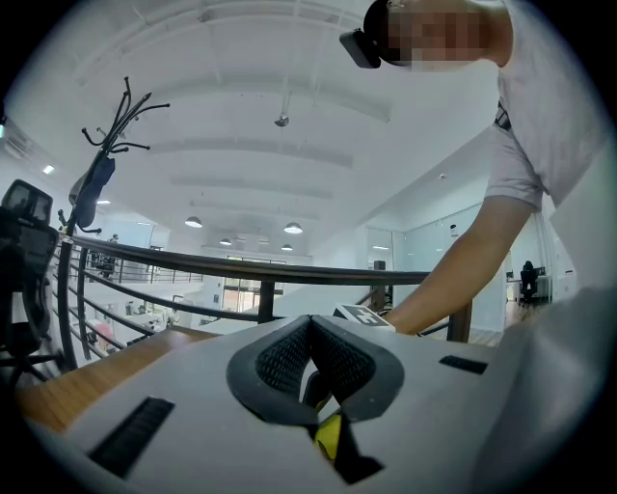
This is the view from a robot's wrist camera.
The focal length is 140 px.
How far is the surface at column 430, row 162 from me, looking through this camera (meters)? Tell me briefly.
1.57 m.

Do you have the metal railing in sight? Write 1 for yes and 0 for no.
1

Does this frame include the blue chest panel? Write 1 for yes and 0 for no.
0

